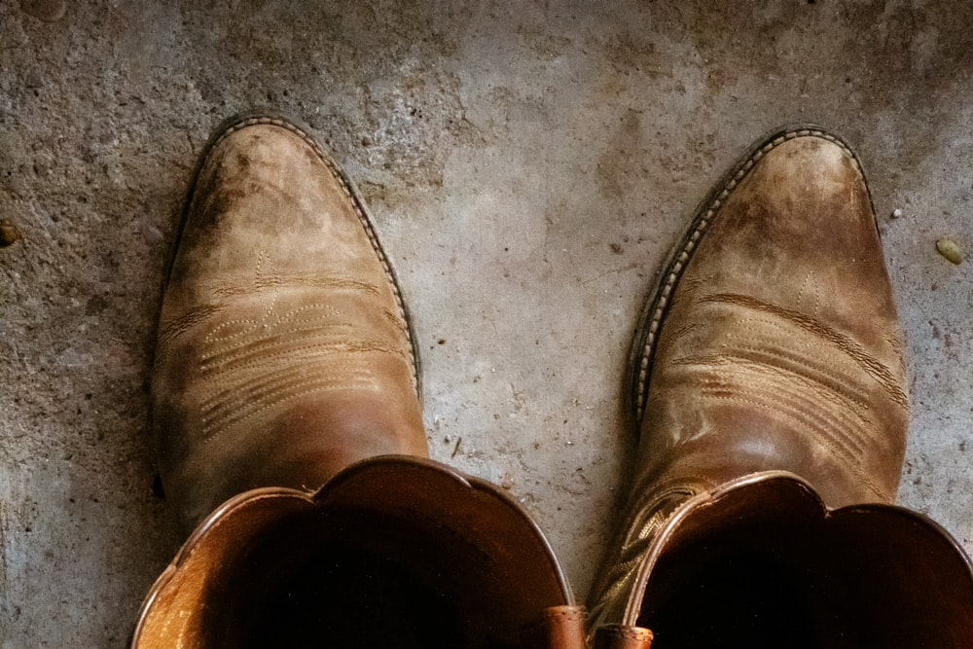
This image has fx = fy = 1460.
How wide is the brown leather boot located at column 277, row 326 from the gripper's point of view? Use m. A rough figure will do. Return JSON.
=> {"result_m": 0.10}
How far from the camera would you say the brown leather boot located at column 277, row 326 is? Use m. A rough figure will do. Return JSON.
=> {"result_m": 0.58}
